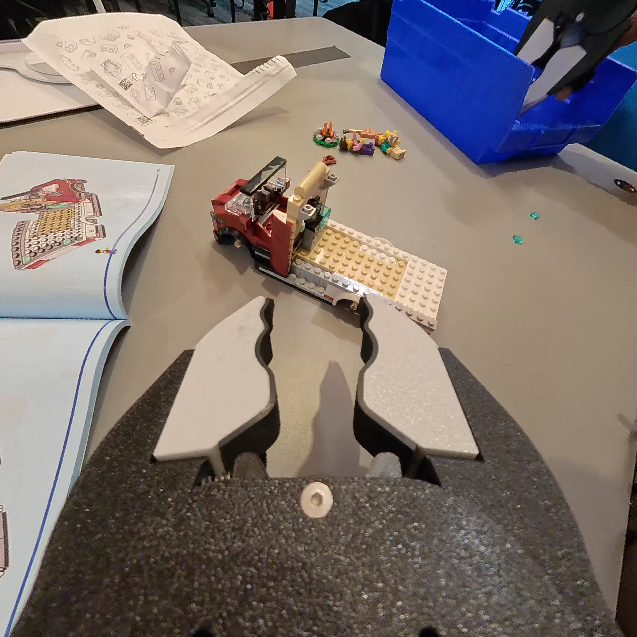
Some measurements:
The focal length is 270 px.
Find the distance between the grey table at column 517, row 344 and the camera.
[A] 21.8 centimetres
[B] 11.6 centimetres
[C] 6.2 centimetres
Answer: A
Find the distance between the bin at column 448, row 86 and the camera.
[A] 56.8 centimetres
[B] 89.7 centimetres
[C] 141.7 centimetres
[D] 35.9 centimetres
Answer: D
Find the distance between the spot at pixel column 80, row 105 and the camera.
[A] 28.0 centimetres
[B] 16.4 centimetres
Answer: A
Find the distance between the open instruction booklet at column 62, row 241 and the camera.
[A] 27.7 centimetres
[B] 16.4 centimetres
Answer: B
